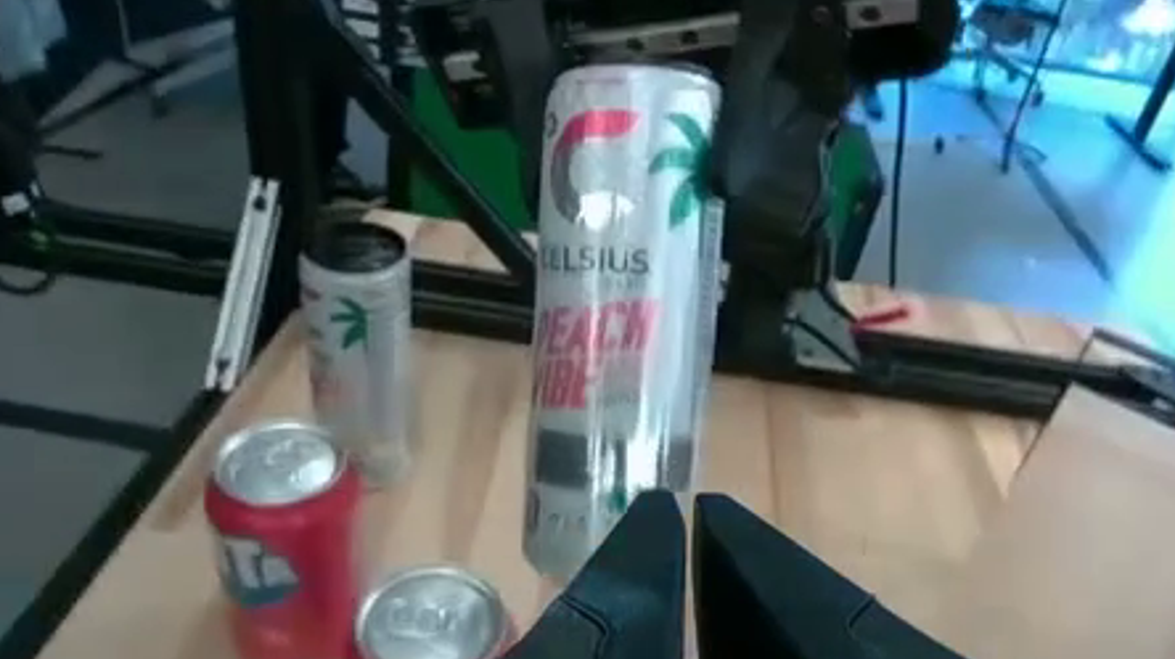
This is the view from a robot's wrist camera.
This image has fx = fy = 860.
Estimate how far the red can at column 435, row 631 lies from the tall silver can at column 353, row 263 in the physical scene. Give it in mm.
Answer: 217 mm or so.
how wide the tall silver can at column 353, row 263 is? Give it in mm.
Answer: 52 mm wide.
How far does the tall silver can at column 353, row 263 extend at its longest? Give it in mm.
Answer: I'd put the tall silver can at column 353, row 263 at 146 mm.
Say the depth of the red can at column 435, row 631. Give it in mm.
Answer: It's about 307 mm away.
